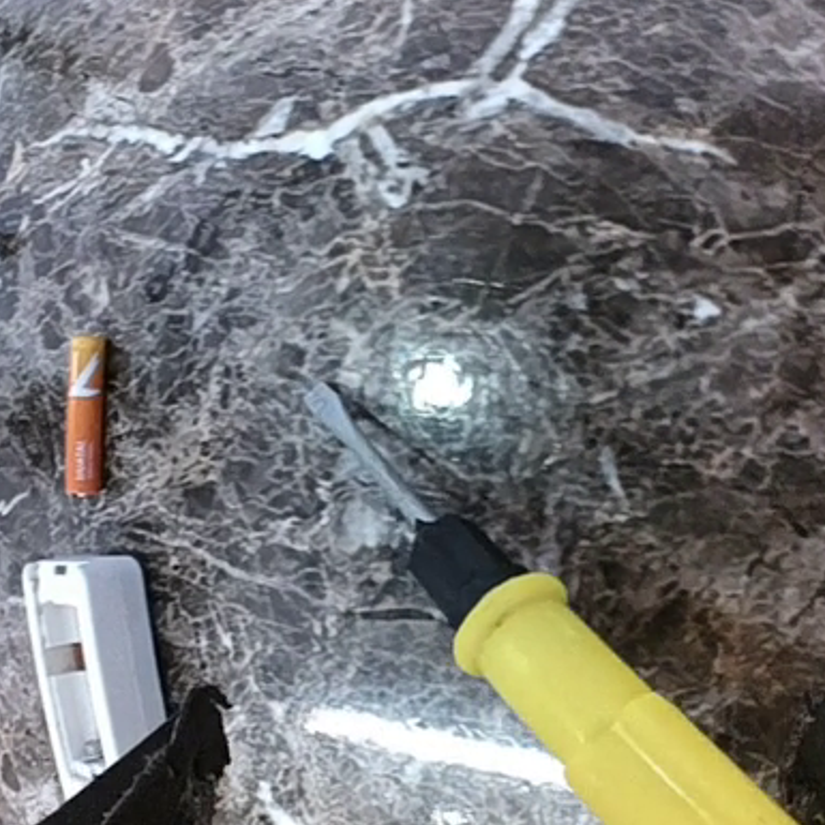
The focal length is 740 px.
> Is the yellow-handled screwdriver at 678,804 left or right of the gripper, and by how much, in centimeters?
2.1 cm to the right
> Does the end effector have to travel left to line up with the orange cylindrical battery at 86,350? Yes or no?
Yes
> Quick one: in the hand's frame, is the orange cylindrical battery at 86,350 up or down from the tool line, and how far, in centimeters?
2.1 cm up
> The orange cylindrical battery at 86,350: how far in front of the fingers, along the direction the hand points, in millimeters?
101 mm
